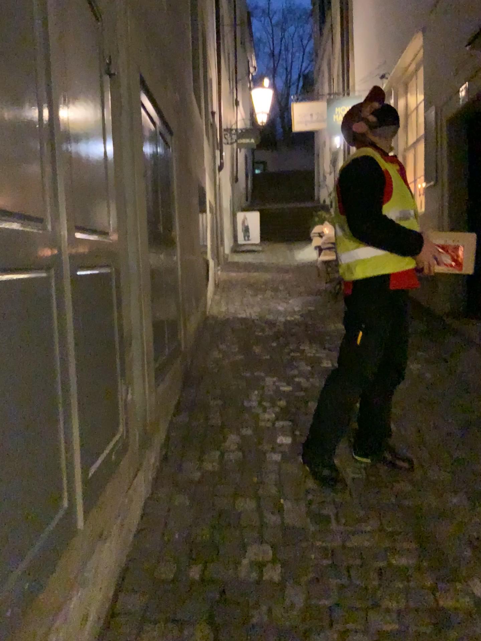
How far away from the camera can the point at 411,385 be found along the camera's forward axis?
368 cm

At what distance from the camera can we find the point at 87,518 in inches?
59.1

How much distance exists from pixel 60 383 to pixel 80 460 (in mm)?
274

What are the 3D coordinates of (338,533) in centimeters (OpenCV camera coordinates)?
(38, 84, 205)

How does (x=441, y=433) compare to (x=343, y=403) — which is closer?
(x=343, y=403)

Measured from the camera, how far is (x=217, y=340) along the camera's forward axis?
187 inches

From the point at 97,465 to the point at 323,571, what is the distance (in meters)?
0.87

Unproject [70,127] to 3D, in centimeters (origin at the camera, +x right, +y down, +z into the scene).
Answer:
(-46, -51, 147)

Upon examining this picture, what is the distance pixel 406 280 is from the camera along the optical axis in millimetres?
2385

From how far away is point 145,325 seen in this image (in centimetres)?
239

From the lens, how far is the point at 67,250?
1.40 metres

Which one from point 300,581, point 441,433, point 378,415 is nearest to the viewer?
point 300,581

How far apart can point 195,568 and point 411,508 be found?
3.10 ft

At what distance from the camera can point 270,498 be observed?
7.53 feet

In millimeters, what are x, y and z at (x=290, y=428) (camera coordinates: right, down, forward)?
(291, 652, 3039)

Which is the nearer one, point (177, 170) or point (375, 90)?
point (375, 90)

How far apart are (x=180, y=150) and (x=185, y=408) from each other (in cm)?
195

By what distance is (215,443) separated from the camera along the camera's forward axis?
284 cm

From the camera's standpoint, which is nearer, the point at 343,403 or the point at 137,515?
the point at 137,515

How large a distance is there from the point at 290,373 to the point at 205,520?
6.53 ft

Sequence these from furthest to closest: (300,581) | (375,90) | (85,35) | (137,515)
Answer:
1. (375,90)
2. (137,515)
3. (300,581)
4. (85,35)

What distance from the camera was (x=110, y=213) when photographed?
1820mm

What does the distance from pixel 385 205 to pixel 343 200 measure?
0.21 m
